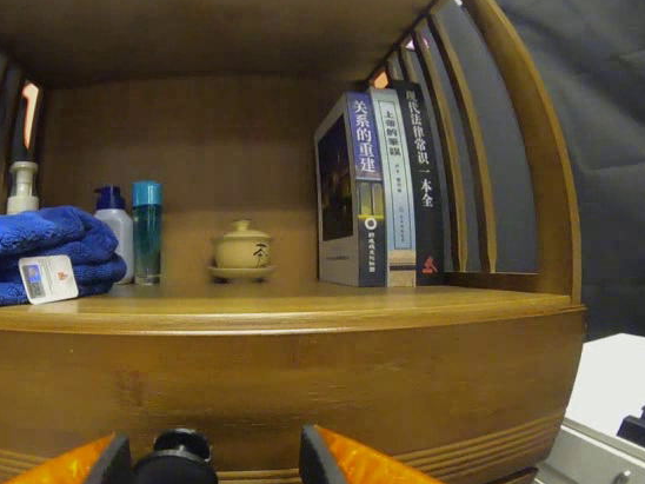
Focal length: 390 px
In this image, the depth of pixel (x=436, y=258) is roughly 43.7 centimeters.
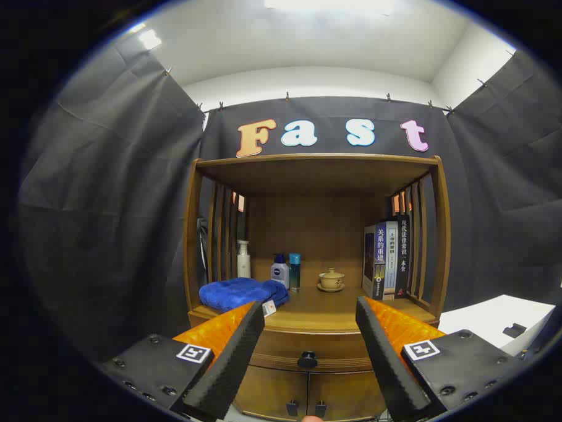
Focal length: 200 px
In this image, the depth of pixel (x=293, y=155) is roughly 42.6 centimeters.
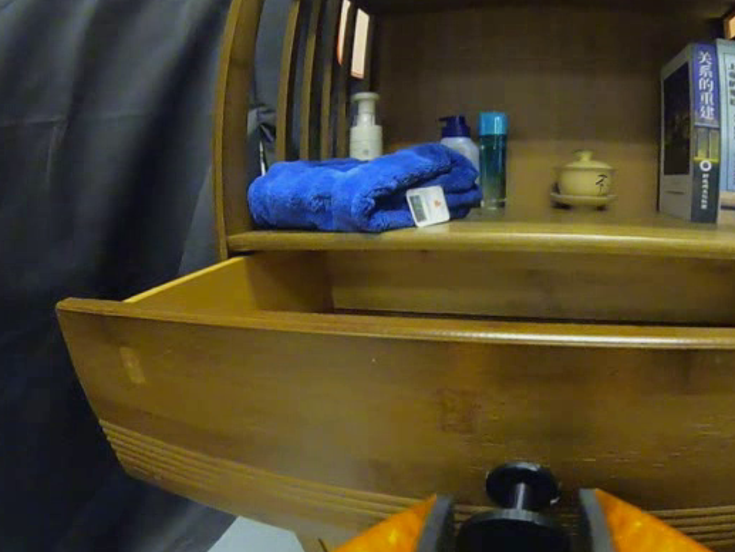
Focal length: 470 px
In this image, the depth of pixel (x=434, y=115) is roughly 70.0 centimeters.
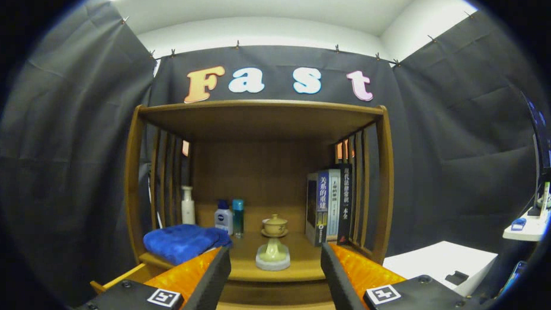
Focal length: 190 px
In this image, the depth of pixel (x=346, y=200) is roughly 52.6 centimeters.
